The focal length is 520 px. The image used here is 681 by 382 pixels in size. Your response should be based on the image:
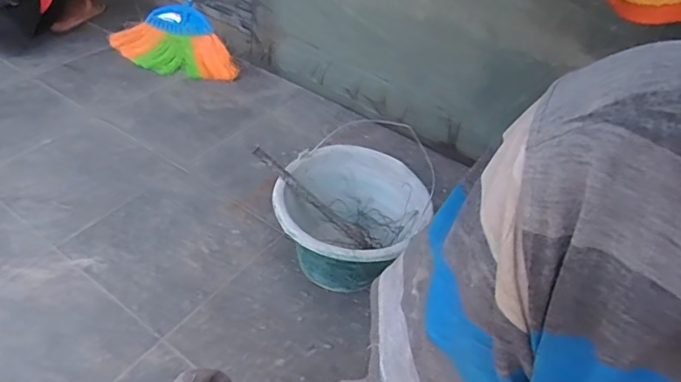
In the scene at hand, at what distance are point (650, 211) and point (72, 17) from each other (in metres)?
1.662

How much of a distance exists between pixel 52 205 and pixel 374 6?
2.738 ft

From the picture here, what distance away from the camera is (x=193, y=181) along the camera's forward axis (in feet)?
3.589

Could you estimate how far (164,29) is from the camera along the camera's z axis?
4.540 ft

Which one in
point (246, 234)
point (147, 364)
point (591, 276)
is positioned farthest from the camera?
point (246, 234)

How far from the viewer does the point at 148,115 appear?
1228 mm

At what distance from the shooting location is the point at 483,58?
1090 mm

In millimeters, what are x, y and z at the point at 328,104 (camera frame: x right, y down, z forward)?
(-31, -225, 1347)

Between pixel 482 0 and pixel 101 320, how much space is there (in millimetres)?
969

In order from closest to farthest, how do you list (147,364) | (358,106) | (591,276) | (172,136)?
(591,276)
(147,364)
(172,136)
(358,106)

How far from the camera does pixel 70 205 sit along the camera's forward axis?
101.3cm

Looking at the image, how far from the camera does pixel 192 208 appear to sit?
103.9cm

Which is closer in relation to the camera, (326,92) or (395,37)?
(395,37)

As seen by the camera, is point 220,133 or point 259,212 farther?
point 220,133

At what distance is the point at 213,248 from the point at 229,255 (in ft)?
0.112

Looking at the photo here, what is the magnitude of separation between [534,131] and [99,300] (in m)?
0.853

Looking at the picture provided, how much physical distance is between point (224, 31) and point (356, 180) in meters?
0.859

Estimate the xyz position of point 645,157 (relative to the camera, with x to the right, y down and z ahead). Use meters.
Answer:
(0.100, -0.011, 0.171)

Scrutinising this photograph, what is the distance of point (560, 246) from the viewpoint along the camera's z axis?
0.633 ft

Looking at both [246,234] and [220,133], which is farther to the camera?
[220,133]

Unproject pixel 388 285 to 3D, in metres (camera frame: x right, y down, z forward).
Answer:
(0.033, 0.065, 0.358)

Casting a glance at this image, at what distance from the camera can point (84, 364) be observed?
0.801 m

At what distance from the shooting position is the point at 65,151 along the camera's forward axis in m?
1.121
